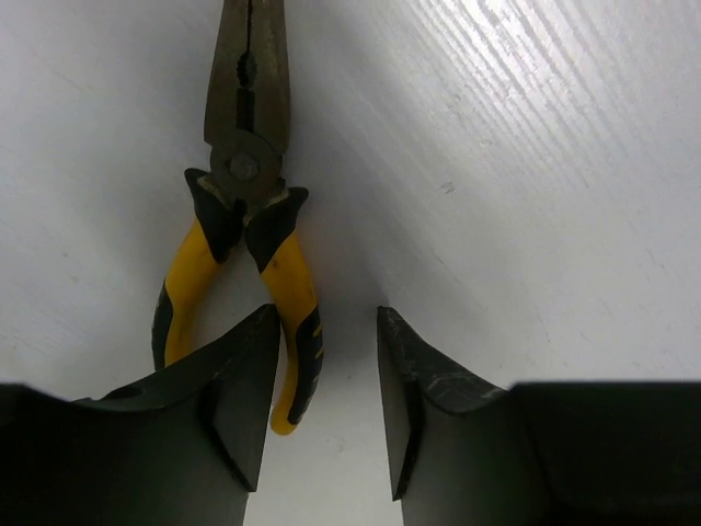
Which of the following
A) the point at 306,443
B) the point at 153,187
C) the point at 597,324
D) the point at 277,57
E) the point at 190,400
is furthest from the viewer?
the point at 306,443

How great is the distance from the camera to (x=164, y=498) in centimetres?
6.2

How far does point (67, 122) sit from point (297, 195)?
2.66 inches

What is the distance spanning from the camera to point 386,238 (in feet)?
0.444

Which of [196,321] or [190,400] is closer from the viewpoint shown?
[190,400]

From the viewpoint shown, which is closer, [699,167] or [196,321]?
[699,167]

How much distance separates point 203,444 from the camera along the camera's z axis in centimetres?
7.1

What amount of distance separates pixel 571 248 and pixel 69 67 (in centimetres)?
15.4

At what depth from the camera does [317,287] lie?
14.5cm

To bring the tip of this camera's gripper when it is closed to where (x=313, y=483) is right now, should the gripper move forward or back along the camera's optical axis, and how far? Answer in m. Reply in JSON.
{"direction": "forward", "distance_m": 0.051}

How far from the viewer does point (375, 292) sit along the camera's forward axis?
146 mm

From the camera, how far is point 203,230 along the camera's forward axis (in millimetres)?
124

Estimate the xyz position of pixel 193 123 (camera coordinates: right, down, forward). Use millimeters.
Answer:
(-41, -40, 119)

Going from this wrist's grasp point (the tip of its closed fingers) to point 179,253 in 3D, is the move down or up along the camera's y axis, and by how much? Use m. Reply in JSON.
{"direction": "up", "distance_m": 0.021}

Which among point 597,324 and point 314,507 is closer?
point 597,324

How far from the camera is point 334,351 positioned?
159 mm

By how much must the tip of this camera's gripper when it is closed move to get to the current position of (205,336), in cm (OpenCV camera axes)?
(-4.5, 0.9, 0.8)

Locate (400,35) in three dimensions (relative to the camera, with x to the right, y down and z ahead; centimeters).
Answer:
(1.5, -5.8, 10.7)

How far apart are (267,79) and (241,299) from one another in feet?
0.243

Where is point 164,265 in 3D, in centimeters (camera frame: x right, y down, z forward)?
(-5.9, 0.0, 14.3)

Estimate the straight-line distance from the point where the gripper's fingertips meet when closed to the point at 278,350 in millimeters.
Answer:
21

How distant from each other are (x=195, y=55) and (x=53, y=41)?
3.6 centimetres

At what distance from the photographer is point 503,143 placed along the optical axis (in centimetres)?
11.9

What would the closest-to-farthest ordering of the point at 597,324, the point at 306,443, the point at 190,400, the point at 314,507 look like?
the point at 190,400
the point at 597,324
the point at 306,443
the point at 314,507

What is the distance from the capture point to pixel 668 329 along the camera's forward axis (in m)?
0.151

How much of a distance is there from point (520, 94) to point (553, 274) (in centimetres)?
6.0
